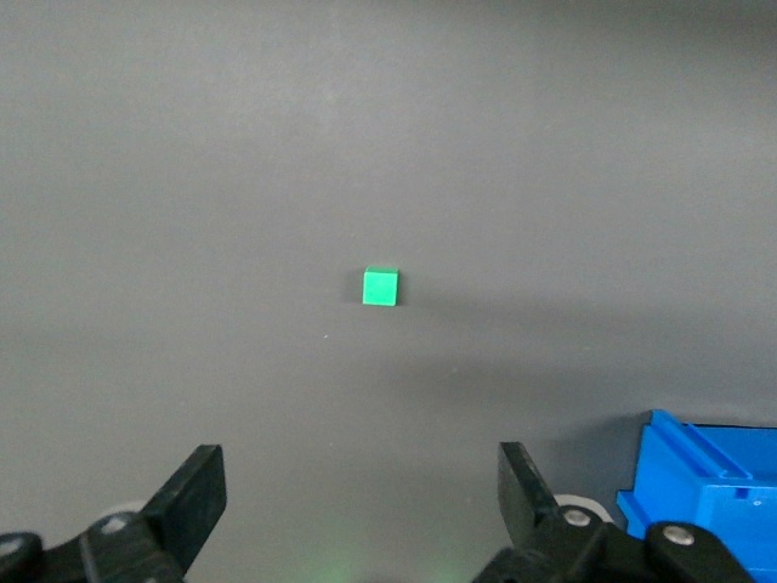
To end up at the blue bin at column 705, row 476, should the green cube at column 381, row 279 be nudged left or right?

Right.

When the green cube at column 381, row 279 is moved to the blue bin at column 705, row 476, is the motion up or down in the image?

Down.

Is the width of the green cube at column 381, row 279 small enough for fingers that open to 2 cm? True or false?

False.

